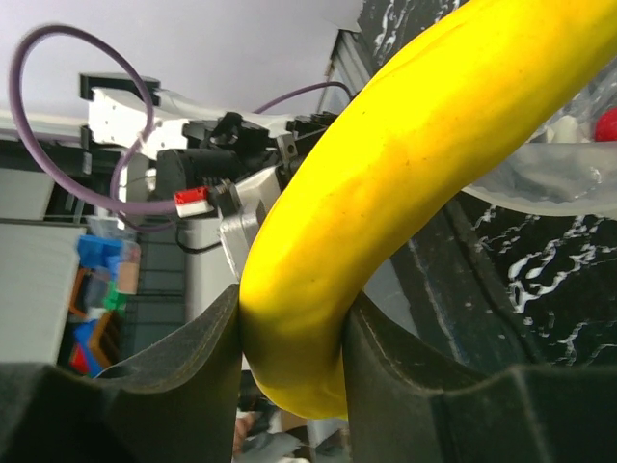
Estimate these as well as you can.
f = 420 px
Tell me how far into the scene pixel [169, 287] sits, measured from the camera. Round it.

approximately 2.6 meters

Pixel [19, 322] is how far from the camera? Round it.

approximately 2.4 meters

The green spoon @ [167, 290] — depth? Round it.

I can't see the green spoon here.

Give a pixel on the yellow banana, and its distance along the optical axis in m.

[401, 164], 0.1 meters

